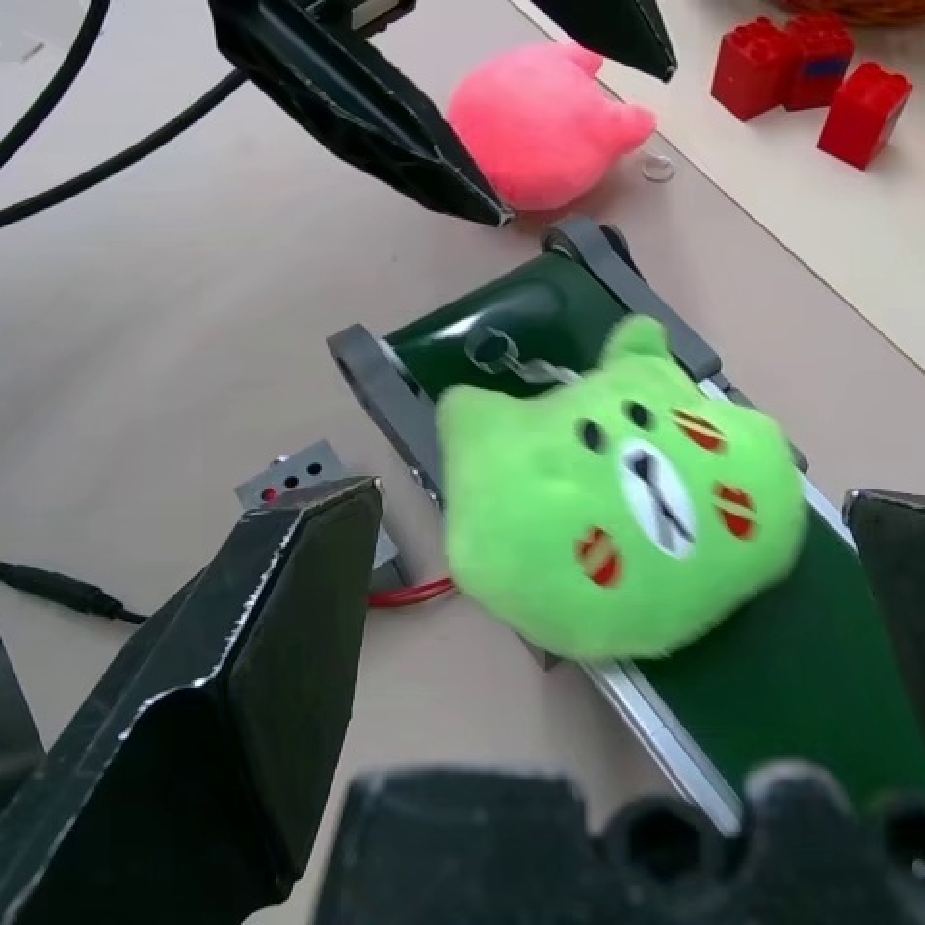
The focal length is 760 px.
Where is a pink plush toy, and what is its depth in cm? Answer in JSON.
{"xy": [530, 114], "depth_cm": 36.1}
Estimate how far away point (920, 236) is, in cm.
39.4
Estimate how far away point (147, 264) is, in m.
0.365
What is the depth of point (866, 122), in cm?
39.5
